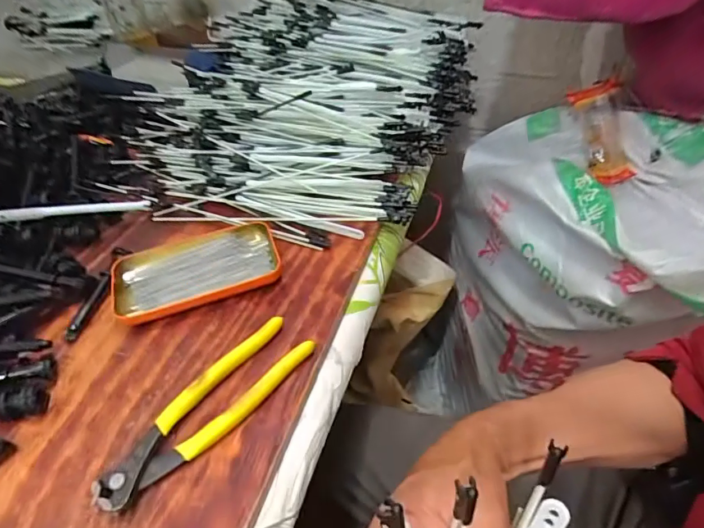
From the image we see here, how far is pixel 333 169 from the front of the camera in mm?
476

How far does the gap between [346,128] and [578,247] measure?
0.322 metres

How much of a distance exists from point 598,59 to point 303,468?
657 millimetres

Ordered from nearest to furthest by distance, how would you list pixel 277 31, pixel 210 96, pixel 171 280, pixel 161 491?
pixel 161 491
pixel 171 280
pixel 210 96
pixel 277 31

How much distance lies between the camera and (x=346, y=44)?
0.596 metres

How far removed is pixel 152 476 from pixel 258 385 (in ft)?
0.283

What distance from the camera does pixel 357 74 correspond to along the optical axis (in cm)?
55.6

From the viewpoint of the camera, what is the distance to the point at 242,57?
0.608 meters

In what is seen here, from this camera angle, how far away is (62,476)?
0.303 meters

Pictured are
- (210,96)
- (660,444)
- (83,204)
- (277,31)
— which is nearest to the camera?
(660,444)

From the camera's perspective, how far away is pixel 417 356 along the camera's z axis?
1.219 meters

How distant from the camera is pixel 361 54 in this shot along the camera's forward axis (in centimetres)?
58.6

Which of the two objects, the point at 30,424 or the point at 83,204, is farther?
the point at 83,204

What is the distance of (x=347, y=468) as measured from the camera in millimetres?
524

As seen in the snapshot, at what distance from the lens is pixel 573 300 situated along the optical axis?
0.559 m

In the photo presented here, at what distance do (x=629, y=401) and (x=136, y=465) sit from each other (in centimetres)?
34.0

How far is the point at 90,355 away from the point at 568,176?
1.900 ft

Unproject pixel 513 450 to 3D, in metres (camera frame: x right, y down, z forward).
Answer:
(0.104, 0.120, 0.288)

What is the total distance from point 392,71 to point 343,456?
1.583ft

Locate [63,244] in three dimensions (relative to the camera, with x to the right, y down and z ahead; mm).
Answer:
(-295, -20, 459)

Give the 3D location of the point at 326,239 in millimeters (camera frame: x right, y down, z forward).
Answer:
(-25, -25, 444)

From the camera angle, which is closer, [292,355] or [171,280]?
[292,355]

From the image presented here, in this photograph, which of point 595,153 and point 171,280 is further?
point 595,153
